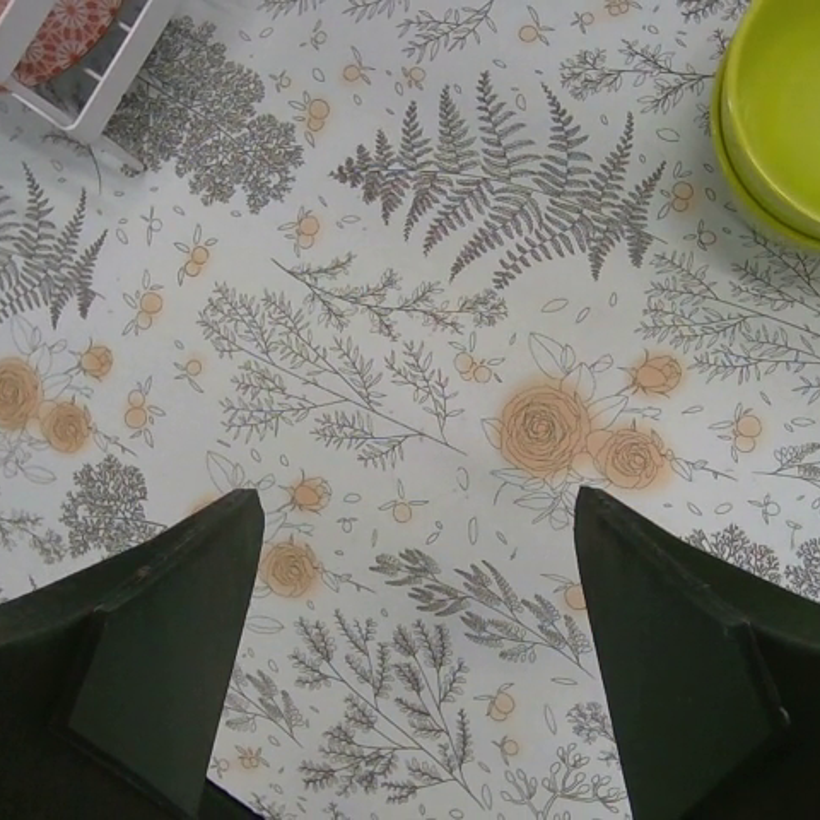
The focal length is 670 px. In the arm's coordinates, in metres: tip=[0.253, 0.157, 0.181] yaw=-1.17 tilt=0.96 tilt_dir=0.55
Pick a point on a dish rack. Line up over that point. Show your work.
Dish rack: pixel (108, 69)
Where the gripper would land: (495, 485)
Gap right in the image ~ -0.163 m
Gap up in the image ~ 0.183 m
Image right, in the arm's axes = (cos(yaw), sin(yaw)) = (cos(-1.17), sin(-1.17)) = (0.390, -0.921)
Image up, in the arm's axes = (-sin(yaw), cos(yaw)) = (0.921, 0.390)
Move = gap right * image right + gap up * image up = -0.163 * (0.390, -0.921) + 0.183 * (0.921, 0.390) = (0.105, 0.221) m
Goal = tip + move = (0.253, 0.157) + (0.105, 0.221) = (0.358, 0.378) m
Length of the move = sqrt(0.105**2 + 0.221**2) = 0.245 m
Lined up already (within 0.02 m)? 0.245 >= 0.02, so no
